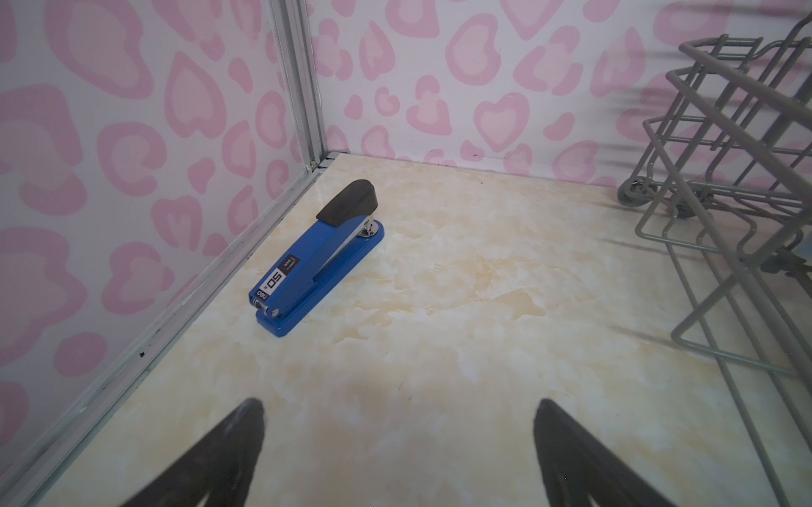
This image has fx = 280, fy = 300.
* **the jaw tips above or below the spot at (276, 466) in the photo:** above
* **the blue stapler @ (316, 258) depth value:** 23.5 centimeters
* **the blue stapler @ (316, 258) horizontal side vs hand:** left
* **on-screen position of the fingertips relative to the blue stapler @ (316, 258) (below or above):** below
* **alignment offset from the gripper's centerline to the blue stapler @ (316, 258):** left by 6.3 centimeters; down by 2.1 centimeters
